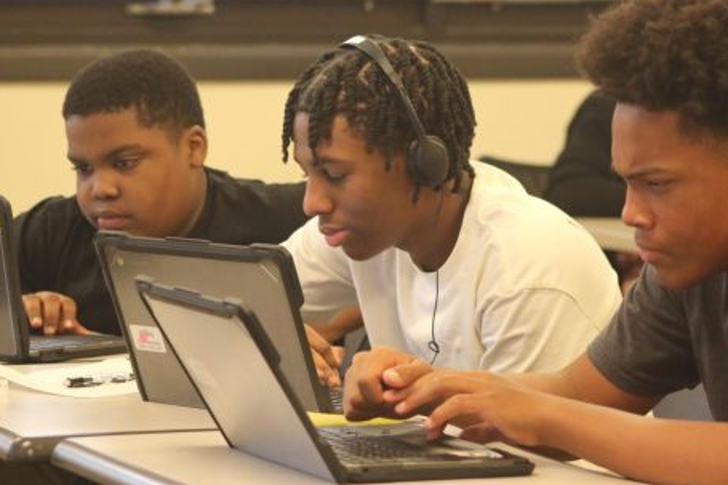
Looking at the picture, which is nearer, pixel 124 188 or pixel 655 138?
pixel 655 138

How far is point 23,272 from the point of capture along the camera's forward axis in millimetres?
4690

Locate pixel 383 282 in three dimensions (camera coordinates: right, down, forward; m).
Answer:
(0.03, 0.06, 3.83)

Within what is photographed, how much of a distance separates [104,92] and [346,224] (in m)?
1.01

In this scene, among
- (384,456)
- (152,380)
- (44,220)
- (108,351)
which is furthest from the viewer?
(44,220)

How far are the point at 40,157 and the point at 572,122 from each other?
135cm

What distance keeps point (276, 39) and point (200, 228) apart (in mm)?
2292

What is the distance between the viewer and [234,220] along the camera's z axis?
455 cm

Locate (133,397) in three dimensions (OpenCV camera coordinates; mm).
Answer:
(-297, 200, 3304)

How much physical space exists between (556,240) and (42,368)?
0.78m

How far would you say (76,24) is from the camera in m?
6.45

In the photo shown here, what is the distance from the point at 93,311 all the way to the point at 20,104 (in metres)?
1.76

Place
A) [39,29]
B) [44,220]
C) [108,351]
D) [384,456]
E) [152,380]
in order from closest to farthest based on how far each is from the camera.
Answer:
[384,456], [152,380], [108,351], [44,220], [39,29]

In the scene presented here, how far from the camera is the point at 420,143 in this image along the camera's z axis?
11.2ft

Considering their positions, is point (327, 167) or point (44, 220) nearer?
point (327, 167)

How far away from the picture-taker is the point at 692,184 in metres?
2.65

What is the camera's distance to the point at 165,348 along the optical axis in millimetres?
3161

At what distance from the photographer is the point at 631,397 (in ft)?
10.2

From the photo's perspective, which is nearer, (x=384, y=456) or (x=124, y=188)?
(x=384, y=456)

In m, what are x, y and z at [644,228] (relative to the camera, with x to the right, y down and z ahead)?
(0.29, -0.02, 2.69)

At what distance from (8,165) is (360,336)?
2282mm

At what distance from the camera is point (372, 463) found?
2.50 m

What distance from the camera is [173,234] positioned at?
4488 mm
